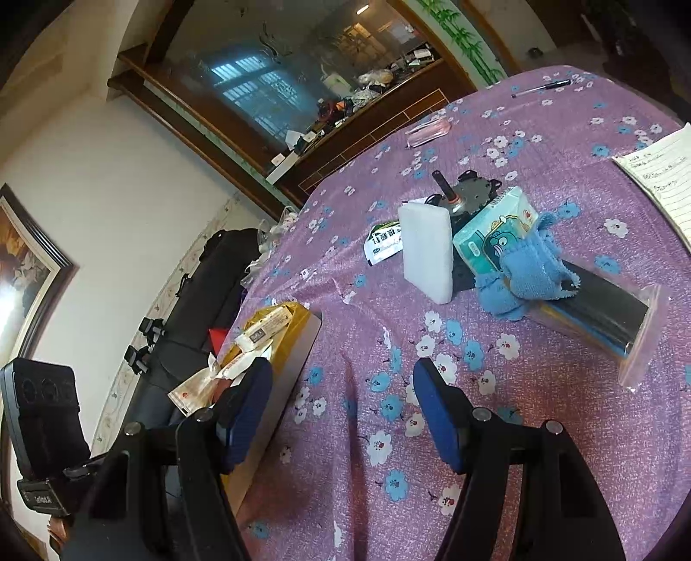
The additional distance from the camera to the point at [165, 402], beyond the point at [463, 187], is 74.6 centimetres.
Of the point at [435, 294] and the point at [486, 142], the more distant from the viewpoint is the point at [486, 142].
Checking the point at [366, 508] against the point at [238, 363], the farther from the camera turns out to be the point at [238, 363].
